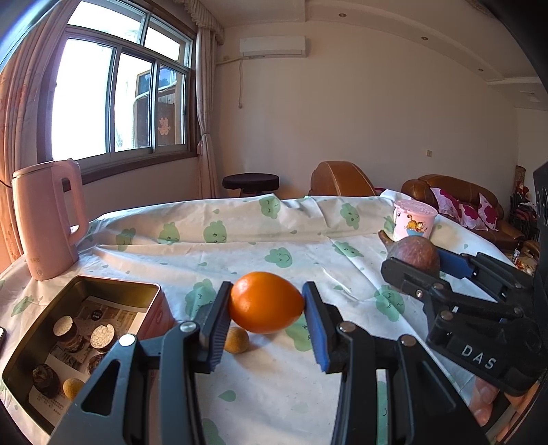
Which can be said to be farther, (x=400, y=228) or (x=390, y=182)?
(x=390, y=182)

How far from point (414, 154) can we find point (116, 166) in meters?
3.106

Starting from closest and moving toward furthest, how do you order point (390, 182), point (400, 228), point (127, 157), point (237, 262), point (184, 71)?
point (237, 262), point (400, 228), point (127, 157), point (184, 71), point (390, 182)

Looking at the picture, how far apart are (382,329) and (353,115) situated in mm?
2549

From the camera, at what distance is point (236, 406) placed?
0.122m

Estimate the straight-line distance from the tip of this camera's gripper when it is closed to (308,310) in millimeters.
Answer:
38

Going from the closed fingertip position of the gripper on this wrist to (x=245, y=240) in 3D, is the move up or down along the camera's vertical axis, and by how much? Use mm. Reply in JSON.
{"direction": "up", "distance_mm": 24}

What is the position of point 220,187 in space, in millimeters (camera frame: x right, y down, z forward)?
(-577, -574, 2474)

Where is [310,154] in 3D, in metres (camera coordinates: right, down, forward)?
(0.503, -0.950, 2.322)

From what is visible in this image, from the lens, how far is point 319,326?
7.9 centimetres

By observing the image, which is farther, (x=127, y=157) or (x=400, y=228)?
(x=127, y=157)

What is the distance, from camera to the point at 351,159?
7.418 ft

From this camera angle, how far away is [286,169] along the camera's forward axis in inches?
96.26

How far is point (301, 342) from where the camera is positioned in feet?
0.610

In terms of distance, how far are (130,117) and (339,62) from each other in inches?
91.52

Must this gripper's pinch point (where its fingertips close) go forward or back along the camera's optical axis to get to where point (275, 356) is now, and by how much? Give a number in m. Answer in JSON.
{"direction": "forward", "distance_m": 0.041}

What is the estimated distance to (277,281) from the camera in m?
0.102

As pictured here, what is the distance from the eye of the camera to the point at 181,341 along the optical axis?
6.6 centimetres

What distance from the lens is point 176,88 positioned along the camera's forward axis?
1.698 meters

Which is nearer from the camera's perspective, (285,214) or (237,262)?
(237,262)

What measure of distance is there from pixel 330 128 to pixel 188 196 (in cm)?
178.7

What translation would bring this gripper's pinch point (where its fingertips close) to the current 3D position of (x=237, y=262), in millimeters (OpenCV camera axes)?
(-48, 10, 195)

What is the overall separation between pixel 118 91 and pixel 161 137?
725 mm

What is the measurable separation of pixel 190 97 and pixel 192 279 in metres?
2.350

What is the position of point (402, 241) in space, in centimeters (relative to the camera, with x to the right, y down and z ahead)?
(9.9, 0.5, 13.1)

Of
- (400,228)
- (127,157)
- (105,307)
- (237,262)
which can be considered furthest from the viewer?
(127,157)

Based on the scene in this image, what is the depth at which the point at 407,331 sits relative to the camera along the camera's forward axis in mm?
176
